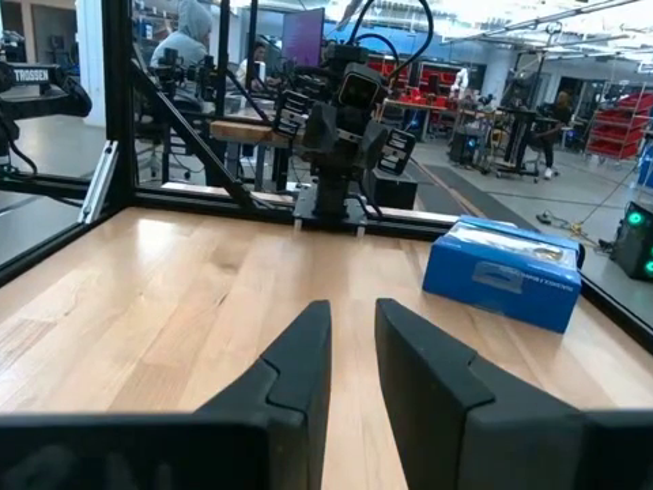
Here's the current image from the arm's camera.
### If I'm looking through this camera, how far away is point (399,172) in cm? Just the number.
59.7

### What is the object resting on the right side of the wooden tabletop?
A blue box

### In terms of distance from the camera, by what margin does point (354,176) exceed point (316,342) in cm? Just the number.
66.4

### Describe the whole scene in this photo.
Two dark gripper fingers reach over a light wooden tabletop edged by a black metal frame, with a blue box resting on the right side. Black robotic equipment with cables stands at the far edge of the table. Behind it is a busy workshop with people, desks and red bins on racks.

### From this vantage point, how far off is point (649,245) in cm? Just the number.
313.2

### How much deeper does the blue-and-black package at pixel (504,276) sit in the image than point (317,357) in cm? Just the number.
45.2

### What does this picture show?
A robot gripper's view over a wooden worktable with a blue box on it, in a large robotics workspace.

